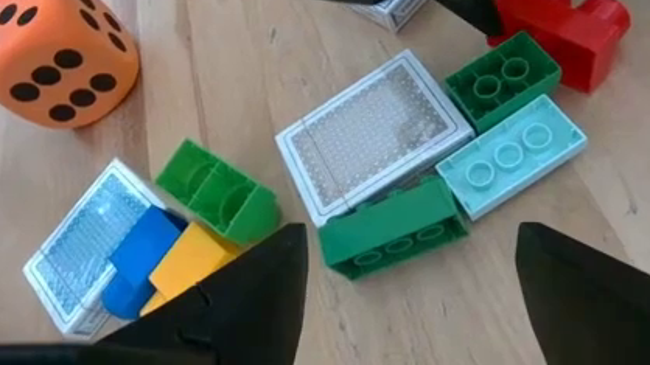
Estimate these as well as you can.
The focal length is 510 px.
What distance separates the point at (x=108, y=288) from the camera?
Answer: 28.2 cm
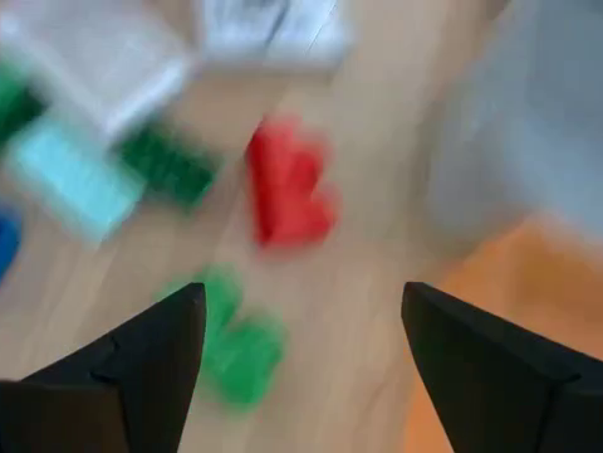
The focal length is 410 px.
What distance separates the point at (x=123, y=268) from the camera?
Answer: 19.9 cm
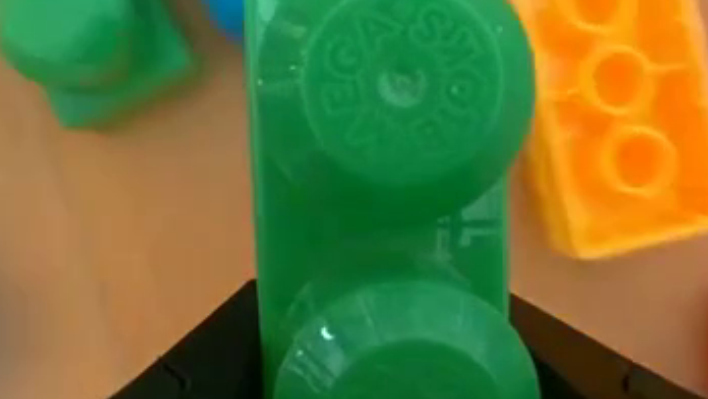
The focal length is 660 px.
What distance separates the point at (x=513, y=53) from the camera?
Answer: 7.0 cm
